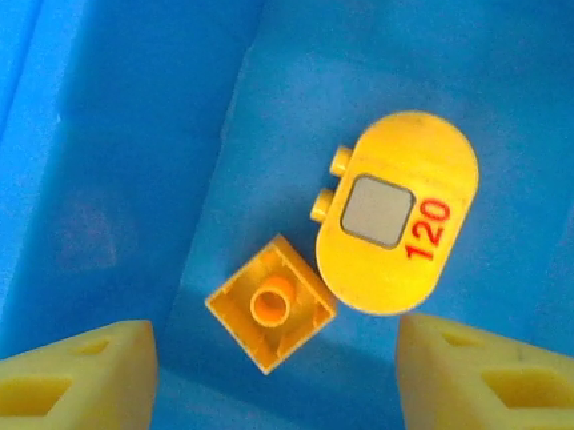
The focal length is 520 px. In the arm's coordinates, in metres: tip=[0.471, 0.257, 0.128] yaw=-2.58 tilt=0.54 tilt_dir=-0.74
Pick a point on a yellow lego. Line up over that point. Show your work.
Yellow lego: pixel (273, 304)
Spot straight below the gripper: (312, 273)
Offset right in the picture ~ -0.013 m
Offset up in the picture ~ -0.012 m
Picture right, in the arm's axes = (cos(yaw), sin(yaw)) = (cos(-2.58), sin(-2.58)) = (-0.846, -0.533)
Picture up, in the arm's axes = (-sin(yaw), cos(yaw)) = (0.533, -0.846)
Move = offset right * picture right + offset up * picture up = -0.013 * (-0.846, -0.533) + (-0.012) * (0.533, -0.846) = (0.005, 0.017) m
New position = tip + move = (0.471, 0.257) + (0.005, 0.017) = (0.476, 0.274) m
Distance to move = sqrt(0.005**2 + 0.017**2) = 0.018 m
Lined up before the move (within 0.02 m)? 0.018 < 0.02, so yes
